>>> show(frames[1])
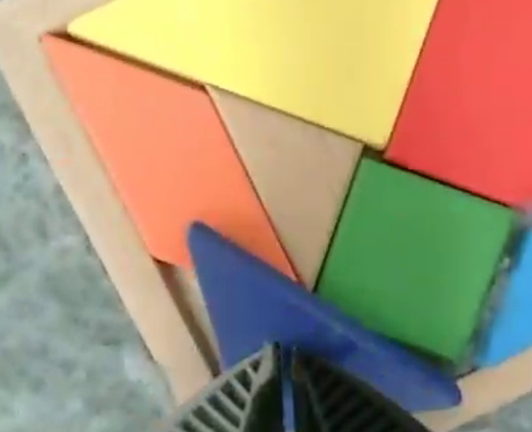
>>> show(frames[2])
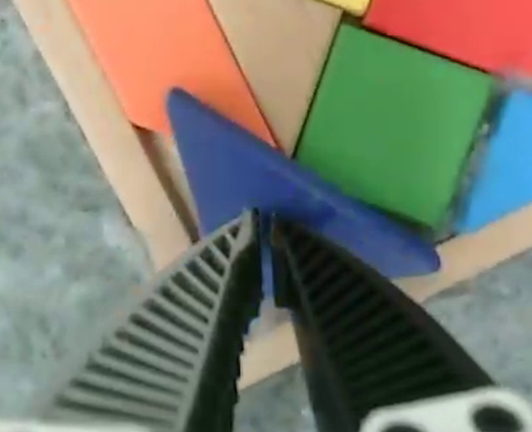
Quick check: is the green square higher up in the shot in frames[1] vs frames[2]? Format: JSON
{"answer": "no"}
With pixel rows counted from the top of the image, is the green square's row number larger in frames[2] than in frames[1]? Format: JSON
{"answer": "no"}
